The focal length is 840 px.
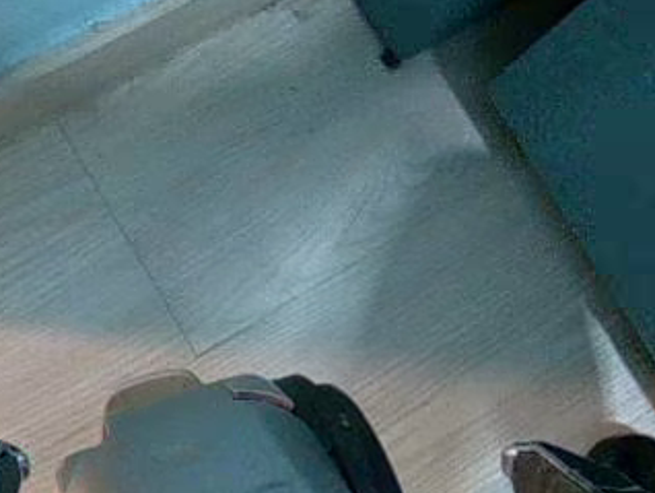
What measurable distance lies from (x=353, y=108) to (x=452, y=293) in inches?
6.02

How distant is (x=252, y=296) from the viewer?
1.884ft

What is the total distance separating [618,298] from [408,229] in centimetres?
15.6

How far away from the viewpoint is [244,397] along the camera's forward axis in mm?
208

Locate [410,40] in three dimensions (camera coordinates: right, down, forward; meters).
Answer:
(0.058, -0.149, 0.646)

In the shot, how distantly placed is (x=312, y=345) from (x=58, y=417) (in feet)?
0.581

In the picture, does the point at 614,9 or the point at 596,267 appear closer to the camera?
the point at 614,9

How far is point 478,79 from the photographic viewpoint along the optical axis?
0.678 m

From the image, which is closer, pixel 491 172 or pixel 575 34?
pixel 575 34

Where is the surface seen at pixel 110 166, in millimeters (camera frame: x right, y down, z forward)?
(-150, -56, 571)

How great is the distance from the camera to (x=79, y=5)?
506mm

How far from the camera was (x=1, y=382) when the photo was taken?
514 mm

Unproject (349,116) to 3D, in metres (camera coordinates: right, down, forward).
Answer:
(0.013, -0.093, 0.631)

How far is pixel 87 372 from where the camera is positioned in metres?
0.530

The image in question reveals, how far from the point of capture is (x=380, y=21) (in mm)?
650

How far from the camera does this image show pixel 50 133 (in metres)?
0.564

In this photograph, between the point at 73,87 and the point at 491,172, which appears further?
the point at 491,172

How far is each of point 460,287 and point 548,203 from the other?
0.109m

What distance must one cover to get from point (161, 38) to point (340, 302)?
0.711ft

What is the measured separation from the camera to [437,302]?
61.0 cm

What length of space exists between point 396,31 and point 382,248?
0.163 metres
